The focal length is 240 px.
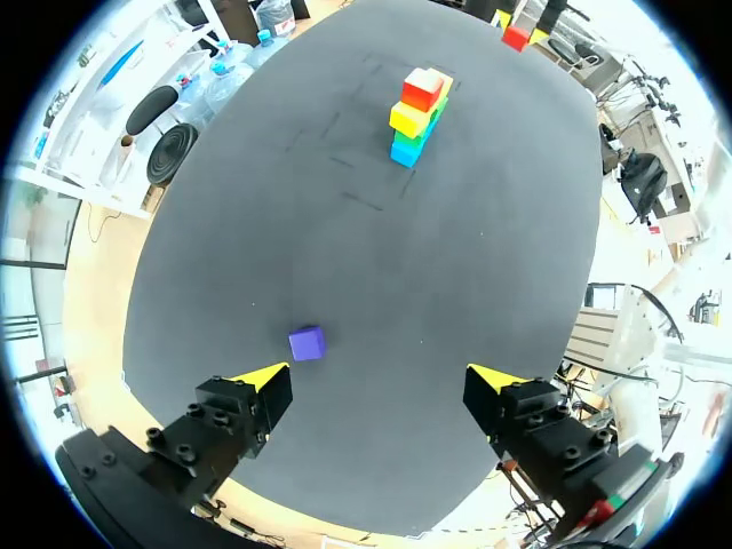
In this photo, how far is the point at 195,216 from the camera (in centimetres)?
26.1

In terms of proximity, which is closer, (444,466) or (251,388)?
(251,388)

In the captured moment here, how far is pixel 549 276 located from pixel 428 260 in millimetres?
188

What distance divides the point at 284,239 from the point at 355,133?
6.55 inches

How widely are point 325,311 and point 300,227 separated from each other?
0.103 m

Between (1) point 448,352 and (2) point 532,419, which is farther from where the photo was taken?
(1) point 448,352

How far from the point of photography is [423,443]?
10.51 inches

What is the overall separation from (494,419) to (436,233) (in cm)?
22.9

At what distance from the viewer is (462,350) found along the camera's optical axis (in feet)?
0.894

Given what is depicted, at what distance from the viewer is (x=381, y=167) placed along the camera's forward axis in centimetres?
27.5

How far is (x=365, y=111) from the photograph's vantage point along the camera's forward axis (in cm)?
27.6

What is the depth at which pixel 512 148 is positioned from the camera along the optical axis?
0.284m

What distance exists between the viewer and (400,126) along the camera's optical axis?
0.670 ft

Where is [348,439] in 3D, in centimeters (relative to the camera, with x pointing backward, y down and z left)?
(-26.3, 20.9, 3.7)

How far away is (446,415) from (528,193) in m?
0.329

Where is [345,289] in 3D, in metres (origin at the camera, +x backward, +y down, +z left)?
(-0.269, 0.012, 0.035)

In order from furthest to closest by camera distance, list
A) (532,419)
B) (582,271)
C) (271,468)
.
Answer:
(582,271), (271,468), (532,419)

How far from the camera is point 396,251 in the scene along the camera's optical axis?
0.895 feet

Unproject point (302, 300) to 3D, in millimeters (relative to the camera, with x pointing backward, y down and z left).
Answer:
(-266, 24, 85)

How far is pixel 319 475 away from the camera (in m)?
0.257

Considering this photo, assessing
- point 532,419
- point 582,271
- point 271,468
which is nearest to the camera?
point 532,419

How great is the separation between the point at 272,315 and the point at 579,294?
0.446 m
